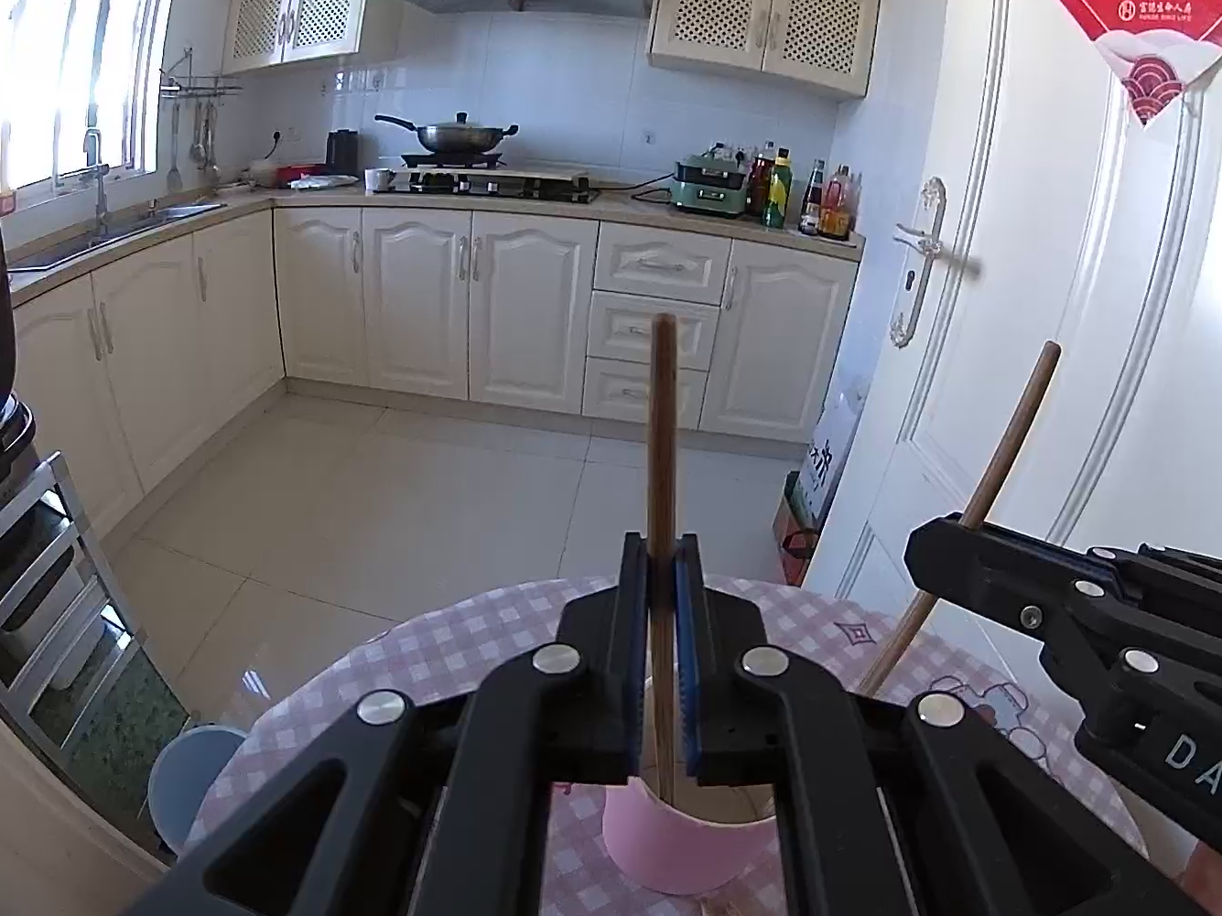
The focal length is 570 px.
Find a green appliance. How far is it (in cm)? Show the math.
Pixel: (705, 186)
Edge pixels: (673, 179), (745, 189)
Apparent size = √((745 − 673)² + (189 − 179)²) = 73 px
Actual size ≈ 23.1 cm
Depth = focal length × actual size / apparent size = 570 × 23.1 / 73 = 180.4 cm
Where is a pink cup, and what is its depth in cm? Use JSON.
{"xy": [669, 851], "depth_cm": 16.8}
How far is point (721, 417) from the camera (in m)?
1.90
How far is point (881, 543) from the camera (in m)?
0.79
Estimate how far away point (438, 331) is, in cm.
177.5
